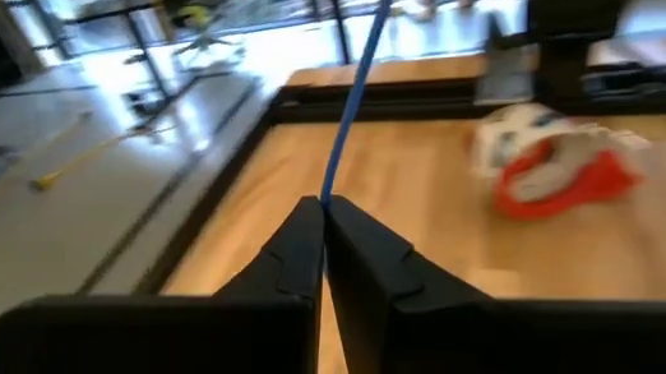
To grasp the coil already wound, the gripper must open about 89 millimeters.
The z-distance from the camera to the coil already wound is 349 millimeters.
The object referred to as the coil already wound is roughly 129 millimeters long.
